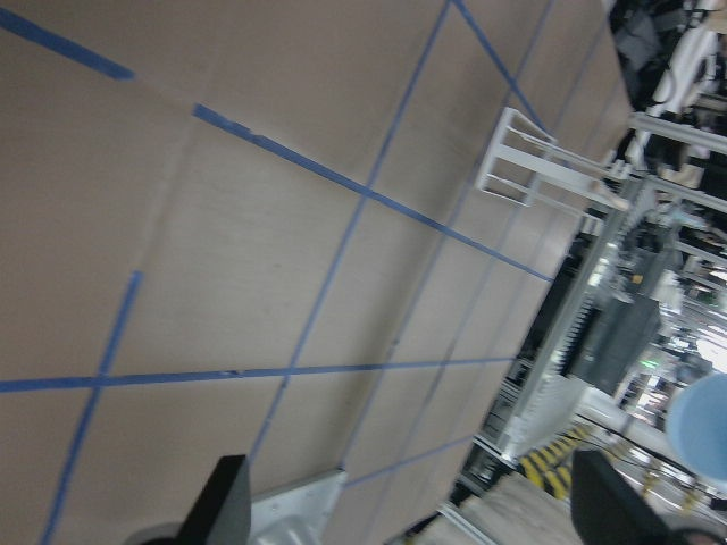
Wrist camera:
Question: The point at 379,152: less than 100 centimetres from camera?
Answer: yep

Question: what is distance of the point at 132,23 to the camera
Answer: 34.0 centimetres

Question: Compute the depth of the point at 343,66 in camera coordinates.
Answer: 49.9 centimetres

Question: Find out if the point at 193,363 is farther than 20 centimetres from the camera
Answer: yep

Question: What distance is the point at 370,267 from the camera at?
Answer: 69.3 centimetres

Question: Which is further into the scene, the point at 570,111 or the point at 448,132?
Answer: the point at 570,111

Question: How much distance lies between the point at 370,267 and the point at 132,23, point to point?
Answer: 41.6 centimetres

